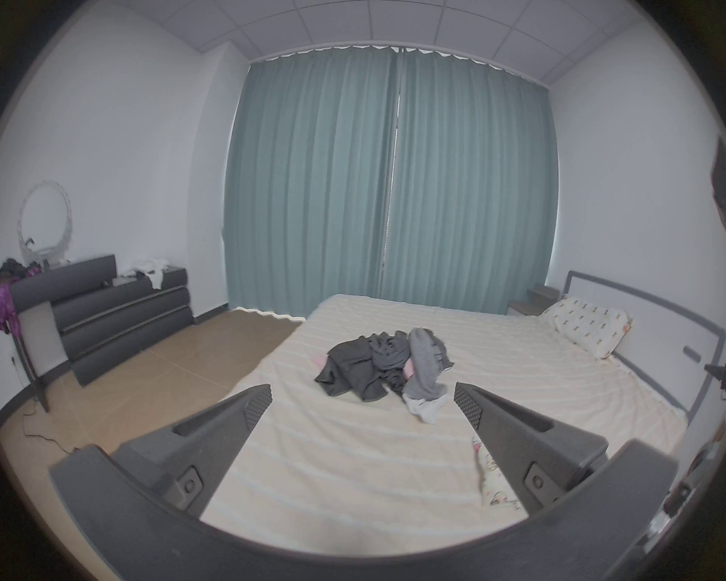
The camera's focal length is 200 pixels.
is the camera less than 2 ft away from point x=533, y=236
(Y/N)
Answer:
N.
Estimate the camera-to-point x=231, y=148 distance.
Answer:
Roughly 4.9 ft.
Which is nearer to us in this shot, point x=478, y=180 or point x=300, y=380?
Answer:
Point x=300, y=380.
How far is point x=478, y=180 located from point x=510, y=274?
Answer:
Roughly 3.0 ft.
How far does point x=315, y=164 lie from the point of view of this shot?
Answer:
Roughly 4.9 ft.
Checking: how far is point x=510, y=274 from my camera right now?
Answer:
Roughly 5.2 ft.
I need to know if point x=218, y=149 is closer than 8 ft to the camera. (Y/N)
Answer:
Y.
